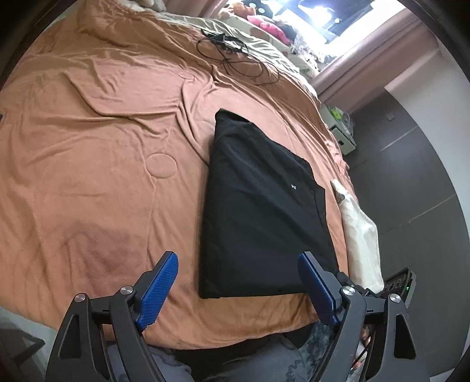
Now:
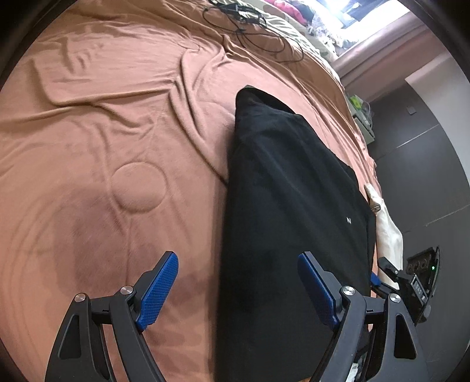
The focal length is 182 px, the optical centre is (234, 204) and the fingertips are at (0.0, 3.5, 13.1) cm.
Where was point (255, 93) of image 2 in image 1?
[225, 113]
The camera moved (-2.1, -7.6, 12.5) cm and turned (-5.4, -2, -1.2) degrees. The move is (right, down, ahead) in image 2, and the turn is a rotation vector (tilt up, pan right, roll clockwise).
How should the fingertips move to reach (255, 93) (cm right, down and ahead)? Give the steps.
Same point in image 1: (225, 113)
Lens distortion: too large to triangulate
Depth by eye ≈ 23.7 cm
Right of the camera ≈ 3.2 cm
Down from the camera ≈ -16.8 cm
From the fingertips = (right, down, depth) - fingertips = (3.2, -16.8, 23.7) - (0.0, 3.5, 13.1) = (3.2, -20.3, 10.6) cm
Would closing now pinch that exact spot? no
